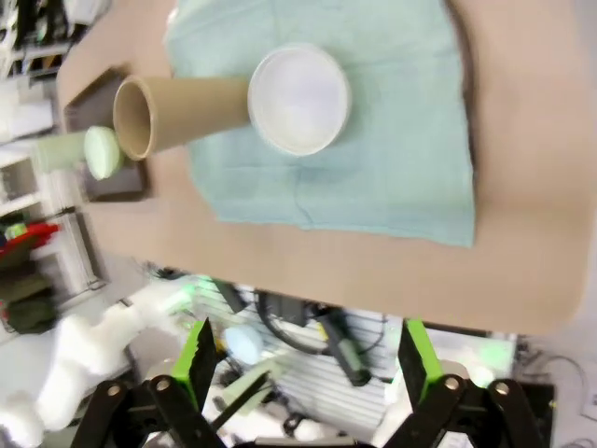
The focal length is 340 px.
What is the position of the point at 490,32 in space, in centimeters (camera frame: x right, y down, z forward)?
(17.7, -18.5, 24.0)

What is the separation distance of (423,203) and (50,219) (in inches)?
166.48

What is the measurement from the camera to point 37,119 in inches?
108.60

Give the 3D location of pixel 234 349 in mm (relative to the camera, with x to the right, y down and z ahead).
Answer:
(-174, 316, 859)

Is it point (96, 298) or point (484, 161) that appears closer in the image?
point (484, 161)

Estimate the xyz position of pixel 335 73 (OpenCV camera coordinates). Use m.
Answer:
(0.038, -0.167, 0.331)

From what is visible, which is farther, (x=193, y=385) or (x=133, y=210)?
(x=133, y=210)

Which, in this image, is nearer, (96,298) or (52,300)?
(52,300)

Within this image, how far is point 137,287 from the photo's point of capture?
3.098 metres

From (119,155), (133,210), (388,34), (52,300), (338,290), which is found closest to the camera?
(388,34)

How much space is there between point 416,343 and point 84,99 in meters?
0.894

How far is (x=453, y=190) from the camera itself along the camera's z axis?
0.980 feet

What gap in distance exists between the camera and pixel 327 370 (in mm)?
759

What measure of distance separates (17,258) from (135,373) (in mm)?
2397

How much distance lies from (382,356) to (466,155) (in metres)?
0.481

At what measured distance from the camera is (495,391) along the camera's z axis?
84 millimetres

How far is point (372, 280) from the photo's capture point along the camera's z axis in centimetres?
41.9

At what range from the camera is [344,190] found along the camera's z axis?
37.1 cm

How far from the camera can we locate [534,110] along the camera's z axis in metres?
0.245

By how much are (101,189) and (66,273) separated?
3627mm

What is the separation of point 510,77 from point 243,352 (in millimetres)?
821

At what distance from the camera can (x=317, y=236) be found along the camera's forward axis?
445 millimetres

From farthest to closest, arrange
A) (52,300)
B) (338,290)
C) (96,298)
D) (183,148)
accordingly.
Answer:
(96,298) > (52,300) > (183,148) > (338,290)
